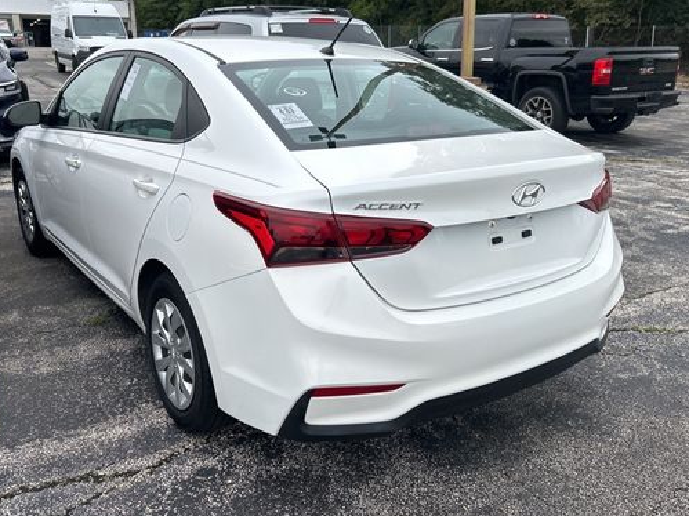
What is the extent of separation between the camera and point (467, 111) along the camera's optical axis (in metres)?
3.31

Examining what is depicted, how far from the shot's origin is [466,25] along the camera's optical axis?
10.5m

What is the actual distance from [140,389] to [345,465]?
3.86ft

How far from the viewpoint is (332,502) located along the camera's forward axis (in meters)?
2.67

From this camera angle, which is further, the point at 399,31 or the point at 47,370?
the point at 399,31

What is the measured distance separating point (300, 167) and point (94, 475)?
57.9 inches

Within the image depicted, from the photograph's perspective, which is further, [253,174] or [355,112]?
[355,112]

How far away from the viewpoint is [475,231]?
2520mm

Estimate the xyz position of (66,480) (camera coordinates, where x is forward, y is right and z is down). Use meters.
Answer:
(2.78, -1.07, 0.86)

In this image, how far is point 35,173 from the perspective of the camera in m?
4.76

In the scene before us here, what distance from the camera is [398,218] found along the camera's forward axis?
7.70ft

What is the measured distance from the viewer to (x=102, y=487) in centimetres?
274

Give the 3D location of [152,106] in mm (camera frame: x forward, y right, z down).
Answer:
(3384, -916, -722)

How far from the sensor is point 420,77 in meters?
3.57

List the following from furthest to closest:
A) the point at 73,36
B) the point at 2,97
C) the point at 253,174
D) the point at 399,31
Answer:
the point at 399,31
the point at 73,36
the point at 2,97
the point at 253,174

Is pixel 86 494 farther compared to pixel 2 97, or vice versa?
pixel 2 97

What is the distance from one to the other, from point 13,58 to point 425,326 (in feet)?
29.9

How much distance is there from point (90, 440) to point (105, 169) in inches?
52.2

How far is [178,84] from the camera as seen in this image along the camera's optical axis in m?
3.17

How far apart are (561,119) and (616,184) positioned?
263cm

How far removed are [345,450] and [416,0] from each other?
143 ft

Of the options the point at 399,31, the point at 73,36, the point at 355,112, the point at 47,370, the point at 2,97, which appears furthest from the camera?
the point at 399,31

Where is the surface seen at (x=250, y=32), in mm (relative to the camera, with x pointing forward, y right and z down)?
(8844, -1174, -2822)
